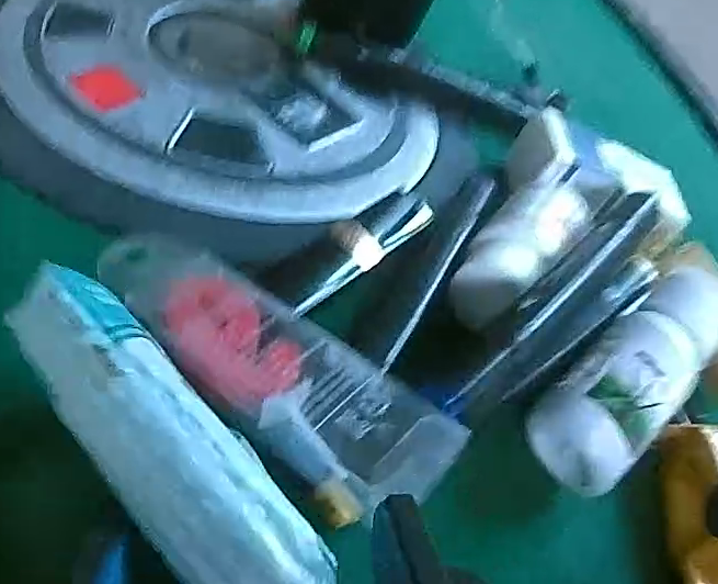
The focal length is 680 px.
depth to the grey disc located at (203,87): 25 cm
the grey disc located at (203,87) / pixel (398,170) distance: 8 cm
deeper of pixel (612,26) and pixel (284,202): Pixel (612,26)
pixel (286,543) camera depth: 11 cm
